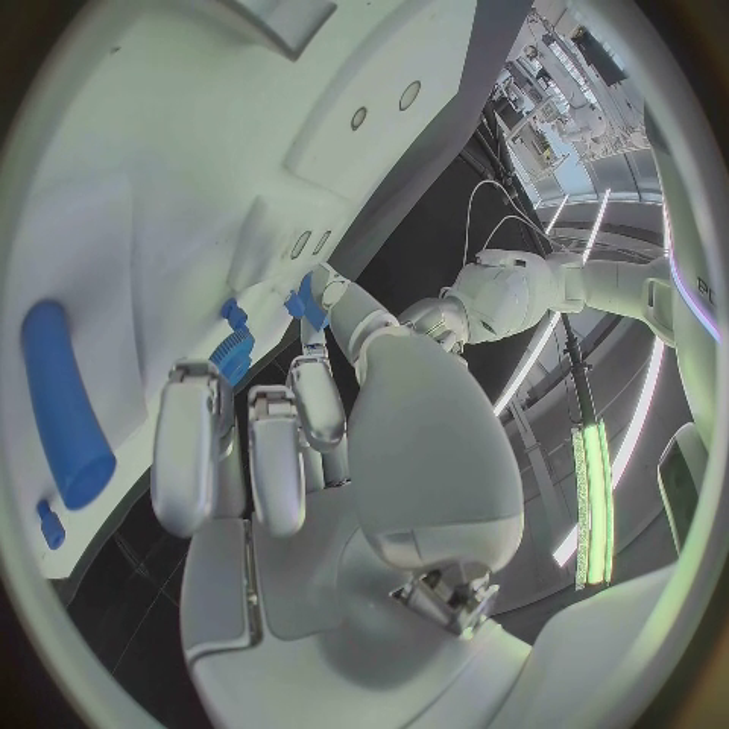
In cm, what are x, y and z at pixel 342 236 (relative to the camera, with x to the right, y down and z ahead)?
(-2.0, -13.1, 24.1)

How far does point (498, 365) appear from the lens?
1.06m

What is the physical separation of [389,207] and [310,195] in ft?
0.85

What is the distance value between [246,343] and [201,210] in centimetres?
12.6

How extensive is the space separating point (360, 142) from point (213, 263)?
0.11 metres

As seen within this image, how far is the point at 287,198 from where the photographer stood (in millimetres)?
101

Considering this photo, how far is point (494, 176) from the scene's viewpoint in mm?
456

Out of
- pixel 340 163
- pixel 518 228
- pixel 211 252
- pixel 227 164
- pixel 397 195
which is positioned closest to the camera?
pixel 227 164

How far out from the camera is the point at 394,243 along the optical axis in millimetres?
606

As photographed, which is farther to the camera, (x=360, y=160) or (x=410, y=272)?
(x=410, y=272)

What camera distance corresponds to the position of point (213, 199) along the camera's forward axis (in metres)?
0.06

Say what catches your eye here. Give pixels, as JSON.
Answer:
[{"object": "long blue cylinder", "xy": [66, 403]}]

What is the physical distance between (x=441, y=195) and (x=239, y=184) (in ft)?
2.14

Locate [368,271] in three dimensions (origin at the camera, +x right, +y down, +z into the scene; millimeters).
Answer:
(35, -254, 667)

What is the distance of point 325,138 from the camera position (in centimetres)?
8.0

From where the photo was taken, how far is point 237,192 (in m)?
0.07

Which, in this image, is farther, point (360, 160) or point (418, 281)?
point (418, 281)

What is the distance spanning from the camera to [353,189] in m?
0.15
